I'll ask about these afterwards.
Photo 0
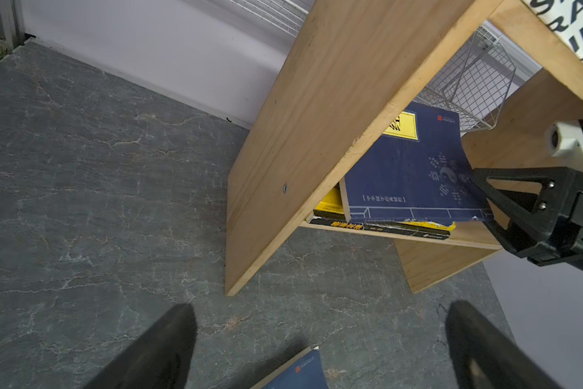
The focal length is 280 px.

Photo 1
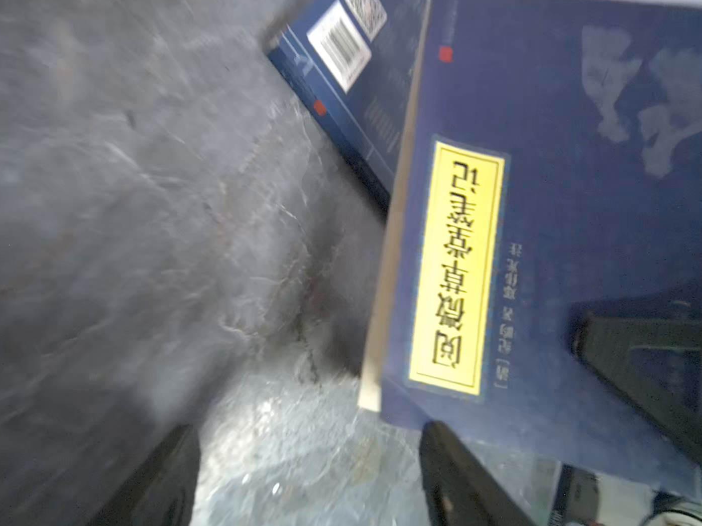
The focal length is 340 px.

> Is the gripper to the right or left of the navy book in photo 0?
left
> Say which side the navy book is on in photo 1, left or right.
right
